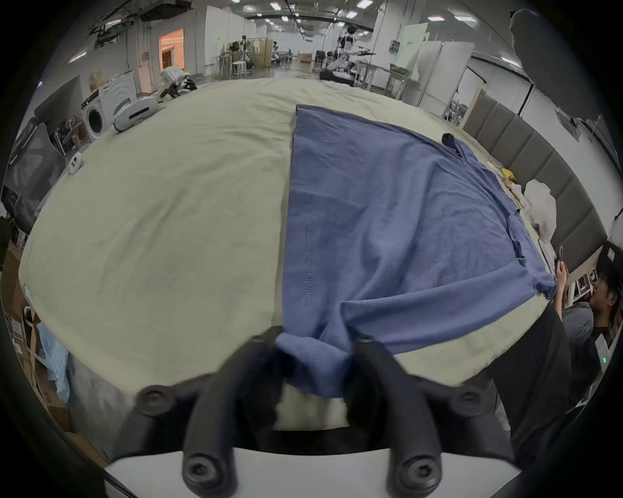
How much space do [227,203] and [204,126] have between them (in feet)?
0.785

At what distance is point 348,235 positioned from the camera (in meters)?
0.174

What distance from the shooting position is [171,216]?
0.147 m

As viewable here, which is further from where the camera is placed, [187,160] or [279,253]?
[187,160]

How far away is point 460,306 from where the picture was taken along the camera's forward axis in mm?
157

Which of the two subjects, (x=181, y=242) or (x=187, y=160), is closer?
(x=181, y=242)

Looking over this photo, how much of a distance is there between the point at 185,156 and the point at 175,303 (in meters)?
0.212

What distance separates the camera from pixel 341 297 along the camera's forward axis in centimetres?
14.3

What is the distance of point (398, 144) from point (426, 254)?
255 millimetres

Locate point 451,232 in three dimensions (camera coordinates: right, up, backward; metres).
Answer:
(0.185, 0.023, -0.199)

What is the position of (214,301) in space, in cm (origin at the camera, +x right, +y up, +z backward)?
(-6.9, -3.7, -11.7)

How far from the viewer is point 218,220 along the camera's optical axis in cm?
15.2

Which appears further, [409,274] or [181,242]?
[409,274]

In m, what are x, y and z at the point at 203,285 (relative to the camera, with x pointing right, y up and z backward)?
(-0.081, -0.027, -0.121)

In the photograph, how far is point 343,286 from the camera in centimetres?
14.9

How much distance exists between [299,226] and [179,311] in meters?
0.122

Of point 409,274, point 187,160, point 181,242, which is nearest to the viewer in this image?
point 181,242

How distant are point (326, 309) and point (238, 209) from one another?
117mm

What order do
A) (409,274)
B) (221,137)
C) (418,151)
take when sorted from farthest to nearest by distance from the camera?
(418,151) > (221,137) > (409,274)

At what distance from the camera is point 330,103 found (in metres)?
0.405

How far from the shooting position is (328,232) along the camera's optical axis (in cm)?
16.7

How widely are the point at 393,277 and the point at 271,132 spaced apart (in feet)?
0.895

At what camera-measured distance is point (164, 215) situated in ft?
0.480
